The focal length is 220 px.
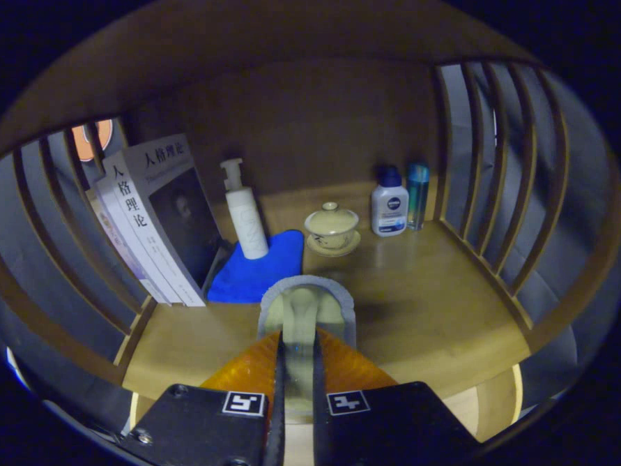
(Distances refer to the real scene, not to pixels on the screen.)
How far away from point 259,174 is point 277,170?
2.9 cm

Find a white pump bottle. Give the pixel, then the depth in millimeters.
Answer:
(246, 219), 331 millimeters

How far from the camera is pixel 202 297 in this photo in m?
0.288

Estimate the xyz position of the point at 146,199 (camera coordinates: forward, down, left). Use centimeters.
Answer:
(20.4, -4.7, 18.8)

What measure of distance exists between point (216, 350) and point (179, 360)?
57 mm

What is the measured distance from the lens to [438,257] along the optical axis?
310 millimetres

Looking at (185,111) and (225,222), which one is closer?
(185,111)

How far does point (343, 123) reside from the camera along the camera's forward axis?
29.6cm

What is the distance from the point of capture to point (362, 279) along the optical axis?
0.978 ft

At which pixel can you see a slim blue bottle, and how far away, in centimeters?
[417,194], 34.1 centimeters

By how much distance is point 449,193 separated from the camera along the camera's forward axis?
0.334 metres

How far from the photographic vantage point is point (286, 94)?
0.869 ft

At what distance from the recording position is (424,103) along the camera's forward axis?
0.268 m

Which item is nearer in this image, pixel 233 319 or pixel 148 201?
pixel 148 201

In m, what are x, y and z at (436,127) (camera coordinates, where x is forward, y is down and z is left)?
(0.290, -0.206, -0.213)

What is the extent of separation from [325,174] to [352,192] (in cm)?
5.8

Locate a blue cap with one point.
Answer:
(389, 177)

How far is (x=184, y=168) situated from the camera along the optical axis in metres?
0.292

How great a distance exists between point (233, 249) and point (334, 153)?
249 mm

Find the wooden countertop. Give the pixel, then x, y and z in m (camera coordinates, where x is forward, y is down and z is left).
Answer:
[427,303], at (0.240, 0.098, -0.148)

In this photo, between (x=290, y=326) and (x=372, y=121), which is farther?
(x=372, y=121)

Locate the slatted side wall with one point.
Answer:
[47, 234]

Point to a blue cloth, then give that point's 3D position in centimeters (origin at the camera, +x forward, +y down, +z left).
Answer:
(256, 264), at (33.2, 5.5, 8.1)
